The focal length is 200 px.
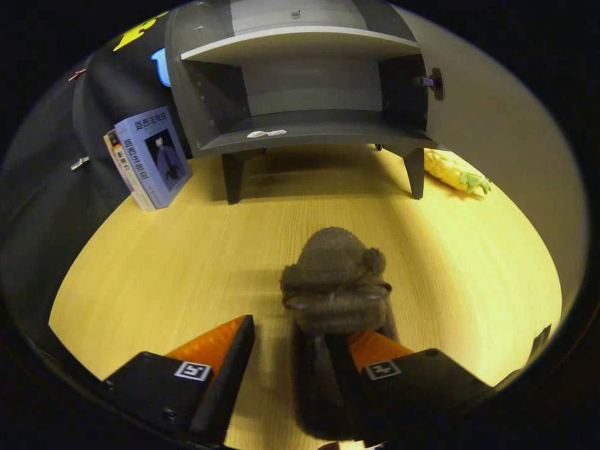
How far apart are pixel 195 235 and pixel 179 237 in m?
0.033

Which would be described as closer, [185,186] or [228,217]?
[228,217]

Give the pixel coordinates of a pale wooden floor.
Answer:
(149, 275)

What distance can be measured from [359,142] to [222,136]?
0.742ft

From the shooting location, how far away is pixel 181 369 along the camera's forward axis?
0.058 meters

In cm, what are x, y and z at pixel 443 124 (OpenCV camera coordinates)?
(17.6, -14.2, 17.3)

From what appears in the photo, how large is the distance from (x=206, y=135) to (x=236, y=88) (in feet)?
0.735

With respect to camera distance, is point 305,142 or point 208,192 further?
point 208,192

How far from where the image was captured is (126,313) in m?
0.185

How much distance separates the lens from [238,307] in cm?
19.9

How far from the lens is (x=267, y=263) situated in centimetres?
24.5

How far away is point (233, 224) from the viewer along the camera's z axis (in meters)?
0.311

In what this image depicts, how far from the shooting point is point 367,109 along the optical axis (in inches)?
17.21

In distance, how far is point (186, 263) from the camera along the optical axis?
0.255 metres

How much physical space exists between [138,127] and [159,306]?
1.262ft

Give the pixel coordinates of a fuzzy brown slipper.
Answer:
(334, 287)

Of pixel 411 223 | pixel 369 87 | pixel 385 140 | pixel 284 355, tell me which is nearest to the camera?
pixel 284 355

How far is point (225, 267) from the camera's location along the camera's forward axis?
246mm

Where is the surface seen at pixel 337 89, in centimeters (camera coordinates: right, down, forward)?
(10.0, -40.0, 41.0)
